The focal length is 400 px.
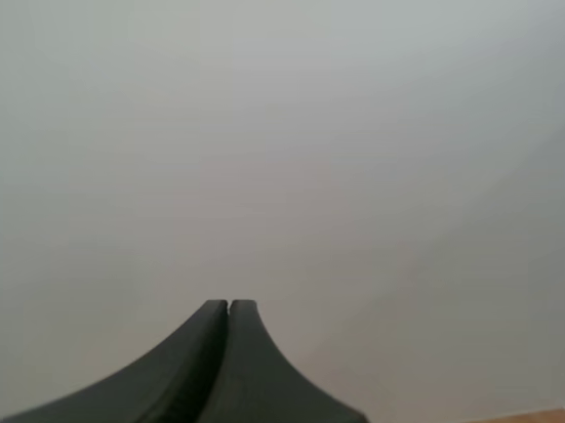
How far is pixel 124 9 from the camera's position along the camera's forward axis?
1.306 ft

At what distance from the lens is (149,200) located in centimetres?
46.8

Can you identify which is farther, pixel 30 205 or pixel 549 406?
pixel 549 406

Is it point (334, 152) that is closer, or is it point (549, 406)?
point (334, 152)

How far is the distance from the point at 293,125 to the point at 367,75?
0.331 ft

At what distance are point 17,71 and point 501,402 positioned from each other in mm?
779

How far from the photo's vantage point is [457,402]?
0.604m

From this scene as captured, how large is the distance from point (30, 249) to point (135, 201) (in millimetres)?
142

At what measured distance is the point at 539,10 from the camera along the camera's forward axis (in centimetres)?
45.7

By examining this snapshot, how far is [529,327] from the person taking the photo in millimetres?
596

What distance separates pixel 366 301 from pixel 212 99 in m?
0.334

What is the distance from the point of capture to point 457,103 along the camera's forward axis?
48.5 centimetres

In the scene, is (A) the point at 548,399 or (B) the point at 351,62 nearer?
(B) the point at 351,62

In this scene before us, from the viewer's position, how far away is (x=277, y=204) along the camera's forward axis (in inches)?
19.44

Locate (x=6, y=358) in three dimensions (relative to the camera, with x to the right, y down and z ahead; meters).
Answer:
(-0.361, 0.194, 0.505)

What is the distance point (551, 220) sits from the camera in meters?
0.551

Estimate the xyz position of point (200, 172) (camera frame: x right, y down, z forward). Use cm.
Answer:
(-9.7, -4.6, 46.7)

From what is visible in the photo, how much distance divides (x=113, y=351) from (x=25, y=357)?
0.372ft

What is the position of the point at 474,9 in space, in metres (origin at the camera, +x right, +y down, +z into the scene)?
(0.214, -0.226, 0.449)

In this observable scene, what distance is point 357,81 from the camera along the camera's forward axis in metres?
0.458

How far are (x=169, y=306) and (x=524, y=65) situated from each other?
1.743 feet
